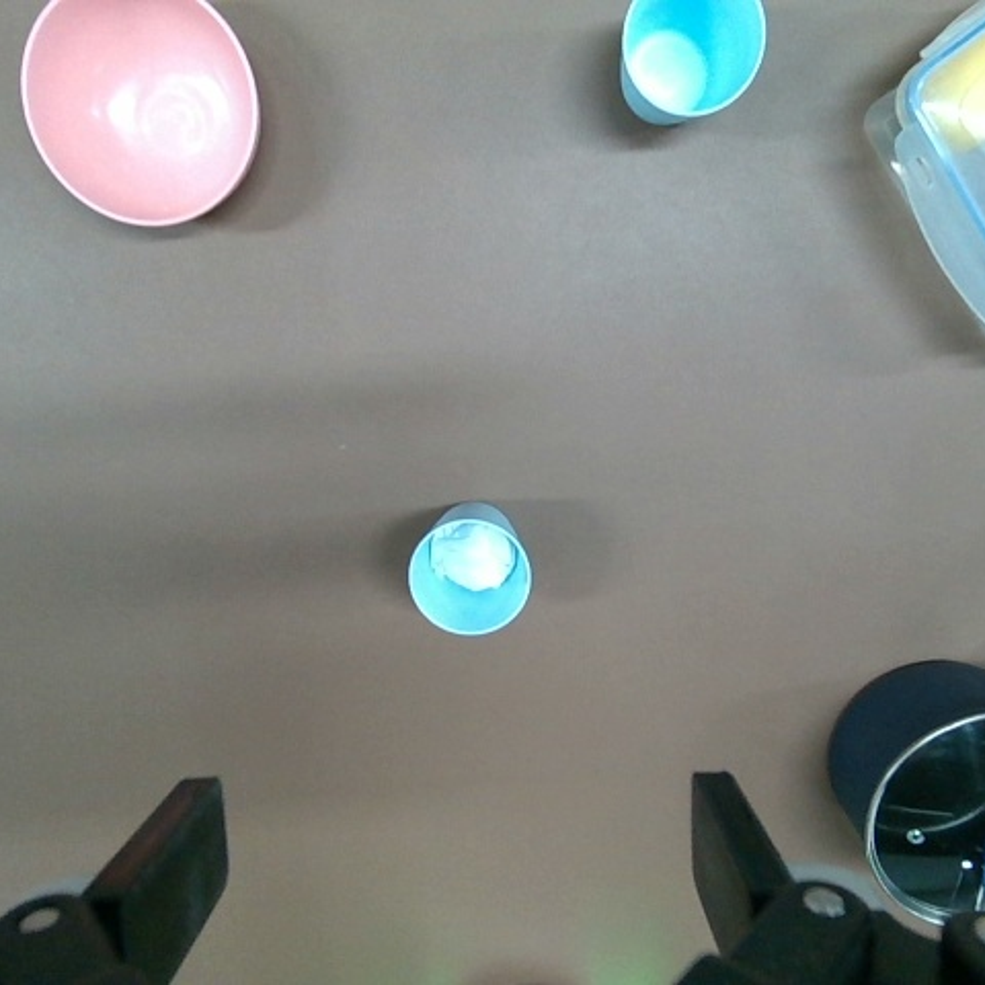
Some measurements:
The gripper's remaining advance to be level with the blue cup @ (470, 569) is 0.396 m.
